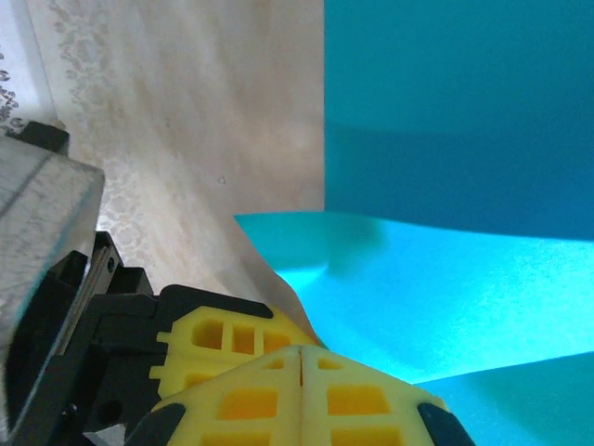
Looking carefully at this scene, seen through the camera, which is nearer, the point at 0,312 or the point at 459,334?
the point at 0,312

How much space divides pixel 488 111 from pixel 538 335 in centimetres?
4.6

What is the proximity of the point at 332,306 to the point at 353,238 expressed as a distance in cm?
2.5

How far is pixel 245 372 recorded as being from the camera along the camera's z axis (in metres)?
0.076

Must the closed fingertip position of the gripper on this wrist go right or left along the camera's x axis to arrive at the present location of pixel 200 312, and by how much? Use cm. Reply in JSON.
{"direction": "left", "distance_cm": 3.3}

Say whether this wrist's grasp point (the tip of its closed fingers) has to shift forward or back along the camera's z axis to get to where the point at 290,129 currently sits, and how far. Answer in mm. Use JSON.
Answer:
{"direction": "forward", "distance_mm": 25}

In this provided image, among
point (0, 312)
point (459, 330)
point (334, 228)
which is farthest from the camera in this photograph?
point (334, 228)

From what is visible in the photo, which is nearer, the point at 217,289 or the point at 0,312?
the point at 0,312

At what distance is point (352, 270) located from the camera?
107mm

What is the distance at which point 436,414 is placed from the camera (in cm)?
6.0

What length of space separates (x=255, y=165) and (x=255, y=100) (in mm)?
24

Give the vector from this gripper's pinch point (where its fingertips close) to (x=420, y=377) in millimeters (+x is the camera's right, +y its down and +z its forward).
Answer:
(33, 5, 5)

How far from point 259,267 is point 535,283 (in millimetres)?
110

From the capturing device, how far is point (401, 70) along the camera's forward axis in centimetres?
8.2

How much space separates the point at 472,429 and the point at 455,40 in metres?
0.092

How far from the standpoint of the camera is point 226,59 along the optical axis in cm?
13.5

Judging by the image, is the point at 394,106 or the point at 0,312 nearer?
the point at 0,312

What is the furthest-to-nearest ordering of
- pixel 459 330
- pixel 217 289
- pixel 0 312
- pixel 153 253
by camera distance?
pixel 153 253, pixel 217 289, pixel 459 330, pixel 0 312

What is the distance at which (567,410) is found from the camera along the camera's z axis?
7.3cm

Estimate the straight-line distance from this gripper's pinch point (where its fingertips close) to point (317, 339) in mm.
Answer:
45

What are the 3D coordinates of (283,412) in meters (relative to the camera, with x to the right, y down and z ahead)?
(-0.002, 0.031, 0.062)

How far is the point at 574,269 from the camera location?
2.57 inches

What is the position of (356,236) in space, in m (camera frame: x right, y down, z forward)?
(0.017, 0.003, 0.103)

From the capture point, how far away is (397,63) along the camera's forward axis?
0.271 feet

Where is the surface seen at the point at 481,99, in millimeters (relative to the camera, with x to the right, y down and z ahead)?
(36, -25, 71)

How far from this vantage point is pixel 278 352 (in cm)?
8.5

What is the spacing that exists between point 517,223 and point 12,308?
9.4 cm
